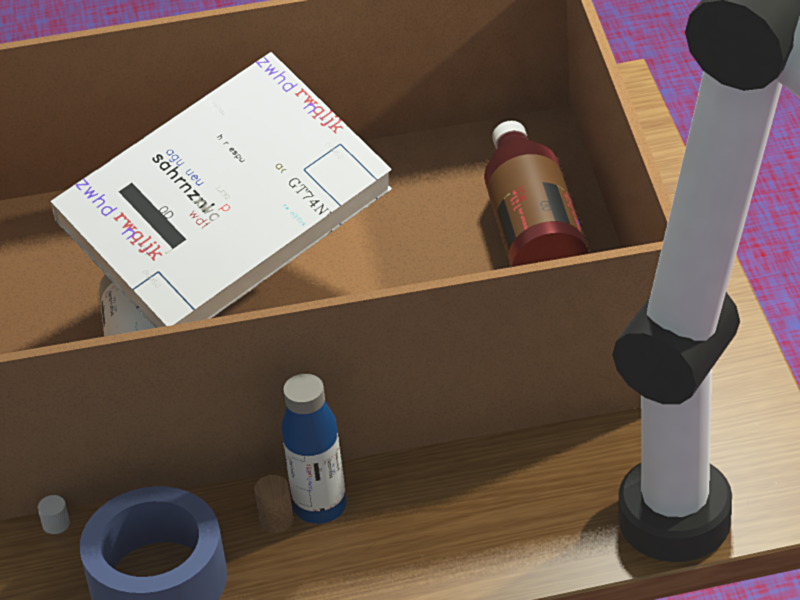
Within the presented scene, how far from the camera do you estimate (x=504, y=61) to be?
218.7 cm

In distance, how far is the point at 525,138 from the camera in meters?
2.128

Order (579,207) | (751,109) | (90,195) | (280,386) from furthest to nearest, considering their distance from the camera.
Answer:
(579,207), (90,195), (280,386), (751,109)

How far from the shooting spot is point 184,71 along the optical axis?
2.133 metres

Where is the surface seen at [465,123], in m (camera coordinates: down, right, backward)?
(-0.164, 0.061, -2.228)

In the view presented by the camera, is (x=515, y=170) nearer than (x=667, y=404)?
No

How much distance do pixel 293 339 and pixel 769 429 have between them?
0.395 metres

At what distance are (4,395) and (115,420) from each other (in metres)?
0.091

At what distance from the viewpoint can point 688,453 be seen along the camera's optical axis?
1771 millimetres

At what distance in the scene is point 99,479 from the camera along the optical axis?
6.236ft

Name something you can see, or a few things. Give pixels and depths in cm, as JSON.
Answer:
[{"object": "cap", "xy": [53, 514], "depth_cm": 188.3}, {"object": "bottle", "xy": [531, 200], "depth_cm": 204.1}]

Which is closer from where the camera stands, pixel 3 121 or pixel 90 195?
pixel 90 195

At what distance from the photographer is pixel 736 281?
6.729ft

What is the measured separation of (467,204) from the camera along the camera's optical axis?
7.037 feet

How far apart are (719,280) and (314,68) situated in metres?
0.622

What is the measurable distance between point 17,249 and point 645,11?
1598mm

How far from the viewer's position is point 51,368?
1.812m

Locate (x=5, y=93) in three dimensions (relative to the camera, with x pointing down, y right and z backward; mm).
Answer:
(-182, -348, -2116)
